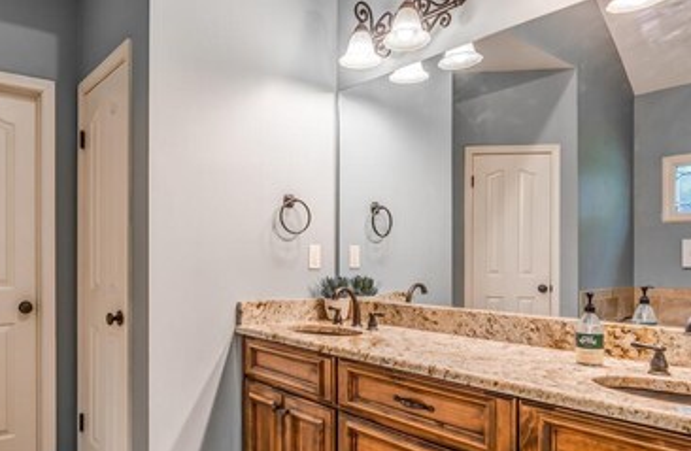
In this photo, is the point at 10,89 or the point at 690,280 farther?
the point at 10,89

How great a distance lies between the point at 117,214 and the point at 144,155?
0.38 m

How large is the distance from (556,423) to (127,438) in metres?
1.64

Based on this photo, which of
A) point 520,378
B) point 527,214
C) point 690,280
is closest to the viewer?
point 520,378

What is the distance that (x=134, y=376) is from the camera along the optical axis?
2079 mm

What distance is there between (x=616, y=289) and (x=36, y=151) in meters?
2.68

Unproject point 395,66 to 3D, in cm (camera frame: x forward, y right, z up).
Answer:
(256, 21, 71)

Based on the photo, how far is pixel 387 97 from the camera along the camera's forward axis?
260cm

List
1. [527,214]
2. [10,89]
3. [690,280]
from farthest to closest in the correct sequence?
[10,89], [527,214], [690,280]

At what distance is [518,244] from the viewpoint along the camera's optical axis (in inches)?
82.4

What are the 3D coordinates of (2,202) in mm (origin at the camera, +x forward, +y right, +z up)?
(2558, -1758, 118)

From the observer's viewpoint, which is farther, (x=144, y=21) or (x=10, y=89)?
(x=10, y=89)

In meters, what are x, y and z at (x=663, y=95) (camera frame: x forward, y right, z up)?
(1.78, 0.93, 0.38)

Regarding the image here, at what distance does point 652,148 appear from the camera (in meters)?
1.79

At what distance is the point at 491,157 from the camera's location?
7.21 ft

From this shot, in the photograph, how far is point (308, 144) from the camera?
2.57 meters

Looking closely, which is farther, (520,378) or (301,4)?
(301,4)

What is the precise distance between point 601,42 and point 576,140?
12.3 inches

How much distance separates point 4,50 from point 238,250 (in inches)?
64.0

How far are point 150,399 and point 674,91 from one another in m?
2.02

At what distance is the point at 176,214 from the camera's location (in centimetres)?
207

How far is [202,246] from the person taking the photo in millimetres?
2157

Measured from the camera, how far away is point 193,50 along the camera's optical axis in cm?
217
